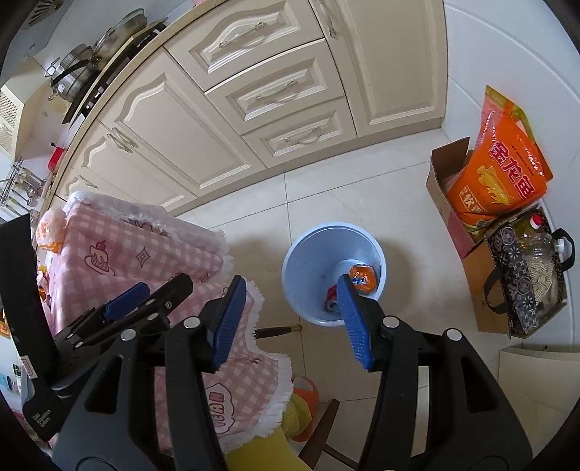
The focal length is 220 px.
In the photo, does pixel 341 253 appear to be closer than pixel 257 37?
No

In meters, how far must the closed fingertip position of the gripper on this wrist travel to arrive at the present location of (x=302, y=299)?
0.459

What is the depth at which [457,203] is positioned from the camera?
1.791 ft

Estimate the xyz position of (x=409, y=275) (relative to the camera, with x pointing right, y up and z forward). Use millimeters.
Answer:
(385, -174, 649)

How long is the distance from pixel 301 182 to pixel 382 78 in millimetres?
551

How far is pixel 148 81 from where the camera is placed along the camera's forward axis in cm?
48.5

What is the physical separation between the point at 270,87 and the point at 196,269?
56.6 cm

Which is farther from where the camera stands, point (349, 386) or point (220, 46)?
point (349, 386)

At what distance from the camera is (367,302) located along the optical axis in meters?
0.091

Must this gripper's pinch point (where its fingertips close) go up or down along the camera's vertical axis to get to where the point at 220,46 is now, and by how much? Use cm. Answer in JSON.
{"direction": "up", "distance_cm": 52.5}

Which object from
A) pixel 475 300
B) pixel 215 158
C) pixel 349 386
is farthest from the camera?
pixel 215 158

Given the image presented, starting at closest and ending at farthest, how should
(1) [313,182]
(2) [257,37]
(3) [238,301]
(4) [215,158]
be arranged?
(3) [238,301]
(2) [257,37]
(4) [215,158]
(1) [313,182]

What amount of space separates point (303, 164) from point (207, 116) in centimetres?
46.5

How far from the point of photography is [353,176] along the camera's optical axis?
87.3cm

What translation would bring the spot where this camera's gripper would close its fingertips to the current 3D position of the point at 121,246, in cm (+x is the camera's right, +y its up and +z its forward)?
(-23.8, 0.3, 11.5)

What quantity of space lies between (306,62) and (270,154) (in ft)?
1.385

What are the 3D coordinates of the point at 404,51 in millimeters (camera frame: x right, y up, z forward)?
(353, 537, 475)

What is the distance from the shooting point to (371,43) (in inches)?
18.38

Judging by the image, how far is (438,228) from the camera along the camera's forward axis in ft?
2.168

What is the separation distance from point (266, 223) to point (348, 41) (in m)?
0.764

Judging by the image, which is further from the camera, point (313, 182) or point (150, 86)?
point (313, 182)

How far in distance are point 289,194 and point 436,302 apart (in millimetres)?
722

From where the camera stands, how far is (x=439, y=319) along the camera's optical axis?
0.548 m

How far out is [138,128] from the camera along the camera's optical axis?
63.4cm

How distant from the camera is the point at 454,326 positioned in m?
0.515

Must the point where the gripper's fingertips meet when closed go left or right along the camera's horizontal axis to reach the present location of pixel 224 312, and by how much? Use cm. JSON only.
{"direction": "left", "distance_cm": 2.9}

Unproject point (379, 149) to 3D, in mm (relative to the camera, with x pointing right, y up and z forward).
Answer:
(375, 313, 871)
